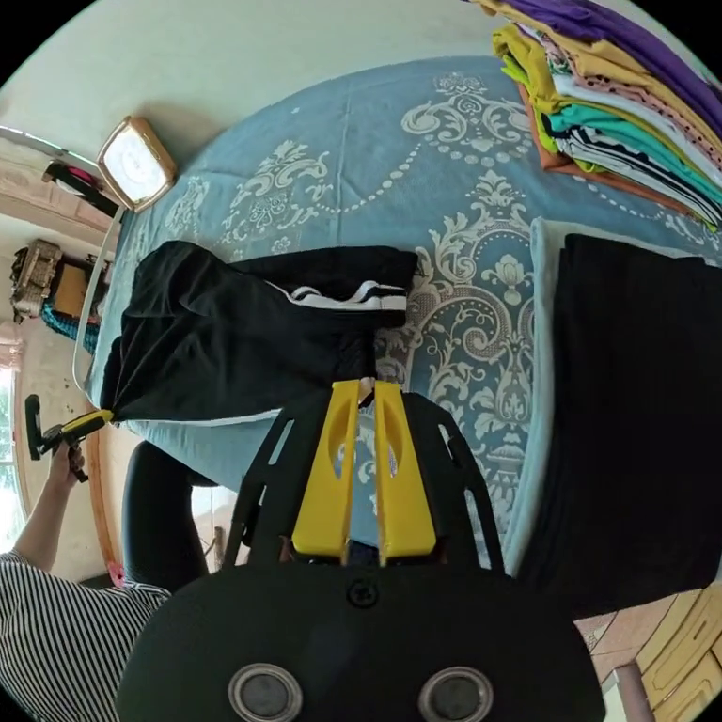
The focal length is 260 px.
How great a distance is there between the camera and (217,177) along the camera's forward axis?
52.5cm

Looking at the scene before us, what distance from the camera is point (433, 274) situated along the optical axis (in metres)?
0.277

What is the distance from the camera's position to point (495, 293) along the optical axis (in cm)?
24.7

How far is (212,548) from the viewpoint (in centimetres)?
95.4

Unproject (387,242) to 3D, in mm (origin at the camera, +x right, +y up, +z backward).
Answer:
(32, 146, -306)

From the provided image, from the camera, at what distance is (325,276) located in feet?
1.056

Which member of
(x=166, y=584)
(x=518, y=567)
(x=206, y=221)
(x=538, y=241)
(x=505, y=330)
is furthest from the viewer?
(x=206, y=221)

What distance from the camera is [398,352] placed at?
277 millimetres

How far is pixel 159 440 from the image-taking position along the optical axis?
408mm

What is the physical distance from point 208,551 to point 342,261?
142.1 cm

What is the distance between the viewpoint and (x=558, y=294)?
0.582 ft

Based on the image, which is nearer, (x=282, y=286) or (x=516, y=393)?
(x=516, y=393)

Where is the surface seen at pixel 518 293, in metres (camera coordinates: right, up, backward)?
(0.160, 0.072, -0.238)

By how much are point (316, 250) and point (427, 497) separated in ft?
1.106

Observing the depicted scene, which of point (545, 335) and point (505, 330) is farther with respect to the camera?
point (505, 330)

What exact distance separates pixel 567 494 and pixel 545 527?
34 millimetres

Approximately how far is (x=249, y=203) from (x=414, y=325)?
1.372ft

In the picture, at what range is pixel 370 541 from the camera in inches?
9.71

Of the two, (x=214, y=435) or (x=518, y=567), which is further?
(x=214, y=435)

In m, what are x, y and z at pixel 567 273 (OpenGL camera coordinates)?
(0.159, 0.073, -0.163)

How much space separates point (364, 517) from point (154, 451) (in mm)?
501

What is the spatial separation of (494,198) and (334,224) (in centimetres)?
21.1

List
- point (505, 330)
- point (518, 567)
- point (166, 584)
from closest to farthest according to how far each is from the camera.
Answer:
point (518, 567)
point (505, 330)
point (166, 584)
